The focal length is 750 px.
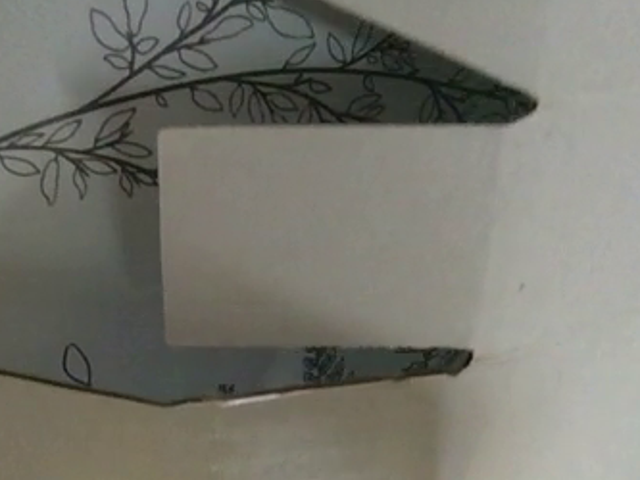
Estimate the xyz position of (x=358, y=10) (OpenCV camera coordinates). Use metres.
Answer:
(0.004, -0.026, 0.090)

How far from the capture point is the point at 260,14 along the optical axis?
0.295ft

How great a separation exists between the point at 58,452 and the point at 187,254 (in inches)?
1.07

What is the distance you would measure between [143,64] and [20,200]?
0.80 inches

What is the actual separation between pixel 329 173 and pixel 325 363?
0.03 m

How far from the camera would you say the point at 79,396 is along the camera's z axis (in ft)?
0.26

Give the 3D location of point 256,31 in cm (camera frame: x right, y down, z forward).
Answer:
(-0.8, -2.4, 9.0)

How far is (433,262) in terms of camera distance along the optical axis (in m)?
0.10

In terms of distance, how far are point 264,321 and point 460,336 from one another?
0.03 metres

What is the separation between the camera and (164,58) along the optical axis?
85 mm

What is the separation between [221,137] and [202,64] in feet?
0.03

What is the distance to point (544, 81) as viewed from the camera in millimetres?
98

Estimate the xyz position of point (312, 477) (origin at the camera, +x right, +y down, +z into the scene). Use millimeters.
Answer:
(-1, 28, 88)

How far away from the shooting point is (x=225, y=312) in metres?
0.09

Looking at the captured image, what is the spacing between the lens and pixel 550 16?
0.10 metres

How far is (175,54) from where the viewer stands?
0.09 m

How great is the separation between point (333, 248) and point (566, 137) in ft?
0.11

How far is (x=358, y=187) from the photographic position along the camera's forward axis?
89mm
